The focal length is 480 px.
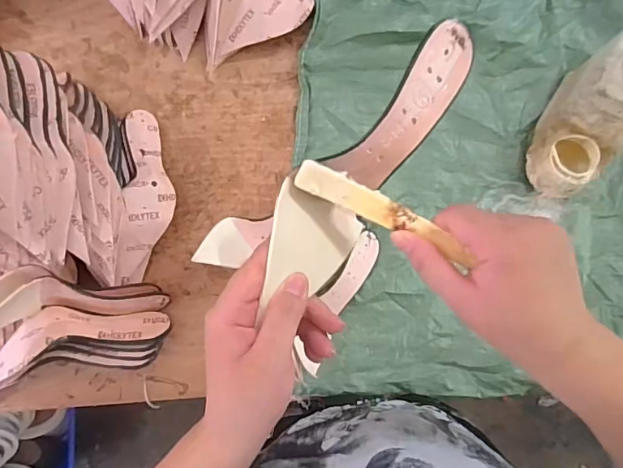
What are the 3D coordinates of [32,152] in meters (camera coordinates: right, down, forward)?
(-0.289, -0.085, 0.495)

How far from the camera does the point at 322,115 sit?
0.704m

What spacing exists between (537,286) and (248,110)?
20.66 inches

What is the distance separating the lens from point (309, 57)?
0.708 m

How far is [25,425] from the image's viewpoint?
1033mm

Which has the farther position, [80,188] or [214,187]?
[214,187]

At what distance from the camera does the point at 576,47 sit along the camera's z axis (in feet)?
2.377

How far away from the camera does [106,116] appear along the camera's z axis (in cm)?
64.3

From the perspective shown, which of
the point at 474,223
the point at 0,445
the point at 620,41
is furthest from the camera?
the point at 0,445

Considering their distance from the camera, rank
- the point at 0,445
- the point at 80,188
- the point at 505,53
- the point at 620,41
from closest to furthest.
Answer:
the point at 80,188 → the point at 620,41 → the point at 505,53 → the point at 0,445

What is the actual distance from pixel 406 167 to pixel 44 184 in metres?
0.465

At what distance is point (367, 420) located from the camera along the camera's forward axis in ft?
1.342

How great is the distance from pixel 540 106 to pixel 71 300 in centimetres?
71.6

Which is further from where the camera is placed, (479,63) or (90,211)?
(479,63)

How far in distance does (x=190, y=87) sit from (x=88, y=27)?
17.5 cm

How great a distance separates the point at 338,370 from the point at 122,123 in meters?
0.454

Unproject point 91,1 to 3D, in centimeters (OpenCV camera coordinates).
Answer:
(-33.1, -34.9, 71.7)

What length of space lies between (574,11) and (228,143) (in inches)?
22.32

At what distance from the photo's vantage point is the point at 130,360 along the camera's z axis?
24.56 inches

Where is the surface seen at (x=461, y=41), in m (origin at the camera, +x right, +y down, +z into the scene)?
(0.107, -0.136, 0.338)

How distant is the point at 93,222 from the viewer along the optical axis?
566 millimetres

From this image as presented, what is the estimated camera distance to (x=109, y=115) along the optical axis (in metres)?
0.646
